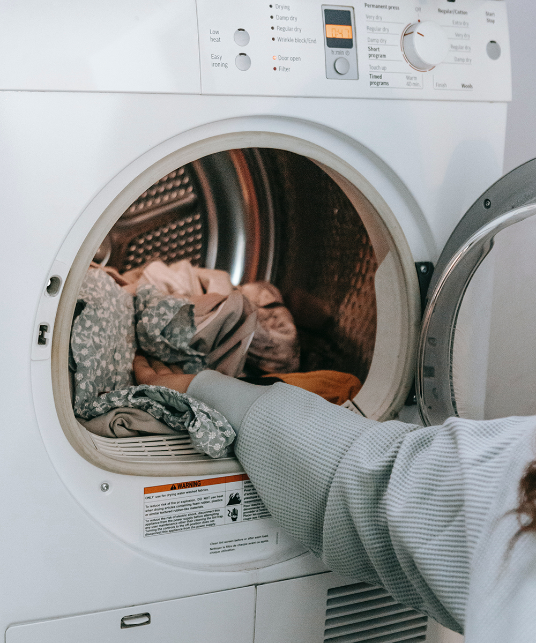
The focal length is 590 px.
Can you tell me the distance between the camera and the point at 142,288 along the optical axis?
3.36 feet

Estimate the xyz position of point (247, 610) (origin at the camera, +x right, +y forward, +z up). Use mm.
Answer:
(-29, 839, -410)

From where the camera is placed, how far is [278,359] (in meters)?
1.13

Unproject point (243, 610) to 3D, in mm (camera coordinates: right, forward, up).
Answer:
(-34, 836, -408)

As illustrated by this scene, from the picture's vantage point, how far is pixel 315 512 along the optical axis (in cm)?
74

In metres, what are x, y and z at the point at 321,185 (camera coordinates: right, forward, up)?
(0.09, 1.01, 0.23)

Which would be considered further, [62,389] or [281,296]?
[281,296]

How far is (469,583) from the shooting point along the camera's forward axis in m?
0.53

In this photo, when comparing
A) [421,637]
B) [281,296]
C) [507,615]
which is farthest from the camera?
[281,296]

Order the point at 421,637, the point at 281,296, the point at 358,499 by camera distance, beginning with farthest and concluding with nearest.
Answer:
1. the point at 281,296
2. the point at 421,637
3. the point at 358,499

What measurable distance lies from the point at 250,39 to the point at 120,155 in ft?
0.73

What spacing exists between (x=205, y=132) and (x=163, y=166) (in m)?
0.07

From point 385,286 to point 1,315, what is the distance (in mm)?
565

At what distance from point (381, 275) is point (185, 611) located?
57 centimetres

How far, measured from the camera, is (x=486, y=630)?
46 centimetres

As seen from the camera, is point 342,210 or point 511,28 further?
point 511,28

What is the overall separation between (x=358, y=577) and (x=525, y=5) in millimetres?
1269

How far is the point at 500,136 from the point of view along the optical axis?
0.90 metres

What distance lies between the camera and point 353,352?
1.08 metres

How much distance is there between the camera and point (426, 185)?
0.86 m

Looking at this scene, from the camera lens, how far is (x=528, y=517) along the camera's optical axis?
0.46 meters

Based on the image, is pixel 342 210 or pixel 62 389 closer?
pixel 62 389

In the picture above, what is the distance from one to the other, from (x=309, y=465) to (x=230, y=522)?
179mm
